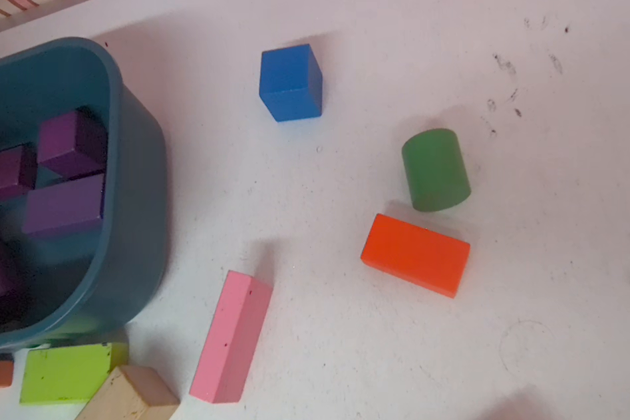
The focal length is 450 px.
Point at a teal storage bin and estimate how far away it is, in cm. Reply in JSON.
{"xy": [92, 275], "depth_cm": 21.2}
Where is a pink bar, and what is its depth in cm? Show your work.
Location: (247, 295)
Endpoints: (208, 332), (255, 346)
Apparent size = sqrt((255 - 208)^2 + (346 - 332)^2) = 49 px
Physical size: about 2.7 cm
Depth = focal length * physical size / apparent size = 450 * 2.7 / 49 = 24.8 cm
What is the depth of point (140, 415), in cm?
22.6
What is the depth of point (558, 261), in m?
0.222
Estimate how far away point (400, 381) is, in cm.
22.5
